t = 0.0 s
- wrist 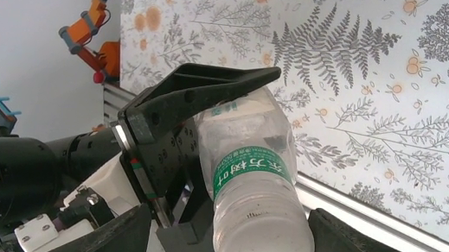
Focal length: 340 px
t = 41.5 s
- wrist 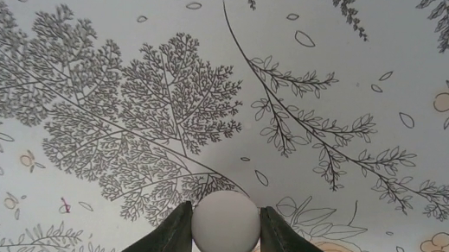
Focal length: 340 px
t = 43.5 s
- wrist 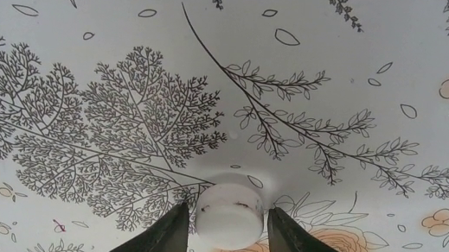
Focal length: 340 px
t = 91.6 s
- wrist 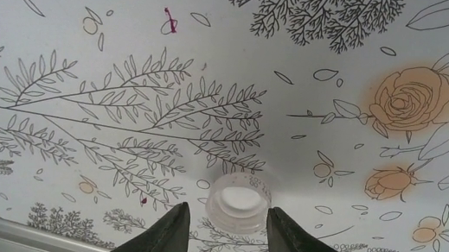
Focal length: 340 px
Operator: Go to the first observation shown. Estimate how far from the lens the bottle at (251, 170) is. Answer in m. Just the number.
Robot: 0.155
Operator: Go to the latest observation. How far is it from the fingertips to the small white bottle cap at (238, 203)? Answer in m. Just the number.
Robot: 0.018
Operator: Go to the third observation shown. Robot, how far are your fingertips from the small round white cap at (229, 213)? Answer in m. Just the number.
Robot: 0.016
